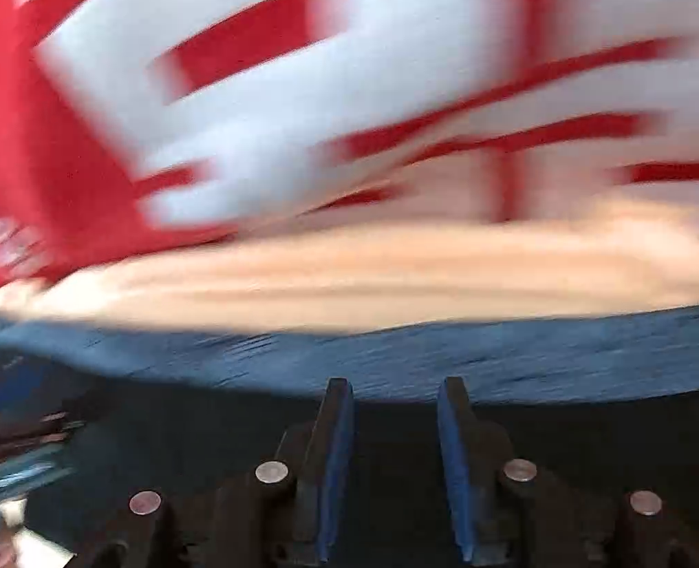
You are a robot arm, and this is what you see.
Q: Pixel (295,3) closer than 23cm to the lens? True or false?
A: true
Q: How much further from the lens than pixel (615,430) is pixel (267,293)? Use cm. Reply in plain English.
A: I'd say 12.0cm.
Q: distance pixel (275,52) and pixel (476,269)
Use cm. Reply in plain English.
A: My estimate is 13.6cm.
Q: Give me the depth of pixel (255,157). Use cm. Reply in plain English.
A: I'd estimate 17.2cm.
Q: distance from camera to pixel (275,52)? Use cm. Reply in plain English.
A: Depth: 12.7cm.
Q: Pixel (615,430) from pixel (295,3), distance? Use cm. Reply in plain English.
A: Just about 19.4cm.
